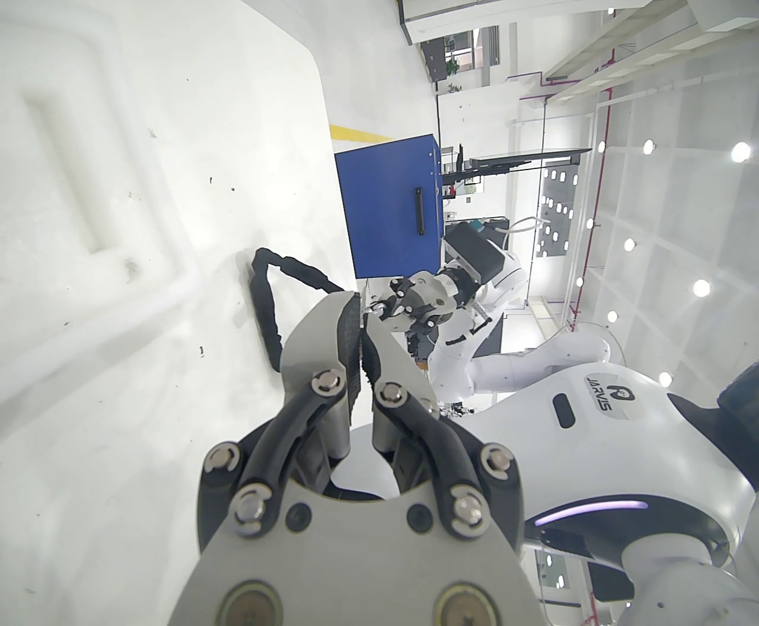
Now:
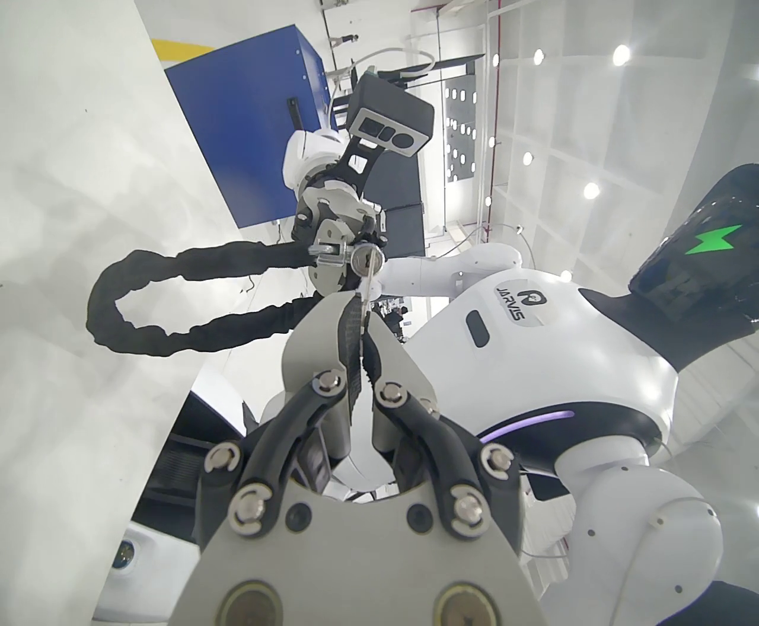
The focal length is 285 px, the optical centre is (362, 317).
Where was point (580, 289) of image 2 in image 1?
[669, 394]
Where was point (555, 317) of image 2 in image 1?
[642, 415]
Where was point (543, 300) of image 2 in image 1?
[631, 397]
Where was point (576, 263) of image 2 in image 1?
[679, 365]
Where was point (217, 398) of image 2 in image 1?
hidden
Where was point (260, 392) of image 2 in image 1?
hidden
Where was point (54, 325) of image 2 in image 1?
[254, 337]
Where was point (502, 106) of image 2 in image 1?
[605, 190]
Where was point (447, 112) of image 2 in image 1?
[544, 191]
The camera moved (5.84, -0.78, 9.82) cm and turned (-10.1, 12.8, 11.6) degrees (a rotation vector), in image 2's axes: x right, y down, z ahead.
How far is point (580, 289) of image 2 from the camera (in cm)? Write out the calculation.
In image 1: (669, 394)
Lens distortion: too large to triangulate
Depth ≈ 38.5 cm
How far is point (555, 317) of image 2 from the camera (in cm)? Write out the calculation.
In image 1: (642, 415)
Lens distortion: too large to triangulate
Depth ≈ 33.9 cm
